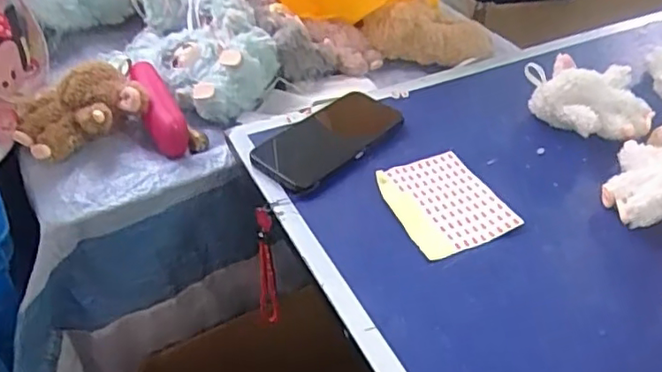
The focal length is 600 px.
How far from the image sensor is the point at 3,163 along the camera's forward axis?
2.102 feet

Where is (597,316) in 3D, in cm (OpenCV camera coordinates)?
(21.1, 10.3, 46.7)

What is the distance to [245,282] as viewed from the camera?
0.75 meters

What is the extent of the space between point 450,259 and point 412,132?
174mm

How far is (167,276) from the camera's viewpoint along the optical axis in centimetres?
68.3

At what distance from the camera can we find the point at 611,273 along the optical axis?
1.651 ft

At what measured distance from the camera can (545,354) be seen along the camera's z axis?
0.45 m

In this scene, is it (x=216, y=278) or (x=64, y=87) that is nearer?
(x=64, y=87)

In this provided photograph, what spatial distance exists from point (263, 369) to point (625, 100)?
527 millimetres

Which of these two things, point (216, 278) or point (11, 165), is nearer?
point (11, 165)

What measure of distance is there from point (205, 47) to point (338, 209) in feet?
0.91

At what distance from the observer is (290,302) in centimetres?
78.2

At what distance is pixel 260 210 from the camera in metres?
0.56

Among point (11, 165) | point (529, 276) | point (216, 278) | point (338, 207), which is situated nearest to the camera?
point (529, 276)

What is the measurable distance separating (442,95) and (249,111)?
22.9cm

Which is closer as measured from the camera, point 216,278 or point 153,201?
point 153,201

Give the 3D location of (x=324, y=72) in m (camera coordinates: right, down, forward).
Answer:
(-0.008, -0.145, 0.756)

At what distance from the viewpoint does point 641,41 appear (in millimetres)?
833

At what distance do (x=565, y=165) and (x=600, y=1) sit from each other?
44.11 inches

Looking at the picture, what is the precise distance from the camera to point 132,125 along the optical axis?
2.201 feet

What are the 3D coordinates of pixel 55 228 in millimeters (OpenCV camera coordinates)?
(-256, 39, 572)

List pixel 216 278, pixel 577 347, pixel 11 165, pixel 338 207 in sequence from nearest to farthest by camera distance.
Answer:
pixel 577 347 → pixel 338 207 → pixel 11 165 → pixel 216 278

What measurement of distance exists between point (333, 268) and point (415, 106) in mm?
267
